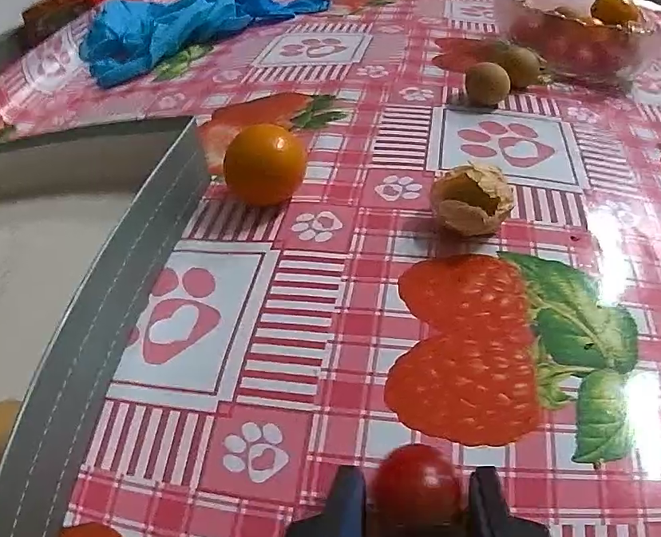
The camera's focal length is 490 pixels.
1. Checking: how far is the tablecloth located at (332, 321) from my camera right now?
162 millimeters
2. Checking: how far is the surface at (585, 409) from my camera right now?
128 millimeters
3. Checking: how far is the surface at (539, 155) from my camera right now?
221 millimeters
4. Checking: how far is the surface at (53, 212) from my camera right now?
224 millimeters
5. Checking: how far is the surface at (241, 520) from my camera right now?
119 millimeters
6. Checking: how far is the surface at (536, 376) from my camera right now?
139 millimeters
